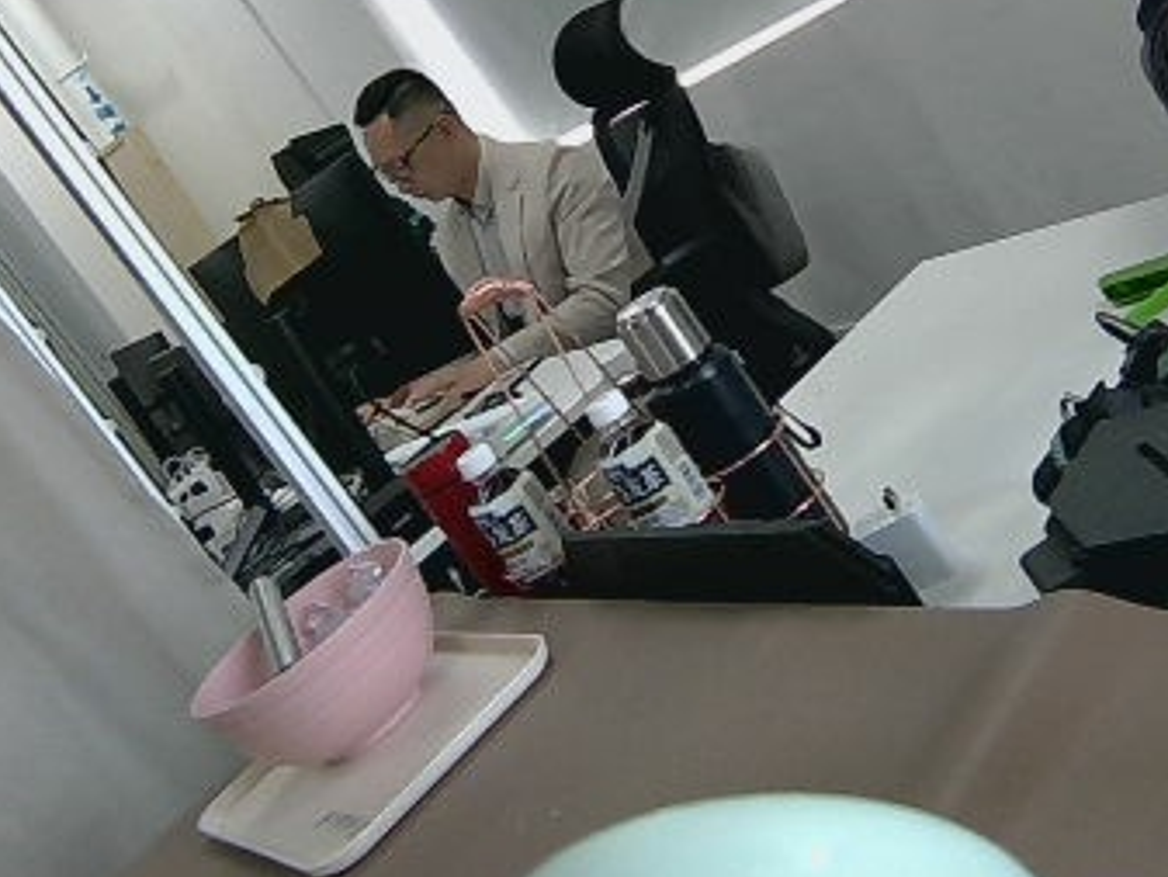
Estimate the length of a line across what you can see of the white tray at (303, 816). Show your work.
True size ≈ 25.2 cm
Opposite edges: (253, 852), (538, 638)
Apparent size = √((538 − 253)² + (852 − 638)²) = 356 px
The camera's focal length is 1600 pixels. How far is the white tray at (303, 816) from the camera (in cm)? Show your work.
Depth = focal length × true size ÷ apparent size = 1600 × 25.2 ÷ 356 = 113.3 cm
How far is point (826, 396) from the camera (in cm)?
159.0
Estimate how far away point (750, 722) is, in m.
0.857
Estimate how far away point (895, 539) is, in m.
1.103
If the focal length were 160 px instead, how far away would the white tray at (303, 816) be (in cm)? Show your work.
Depth = focal length × true size ÷ apparent size = 160 × 25.2 ÷ 356 = 11.3 cm
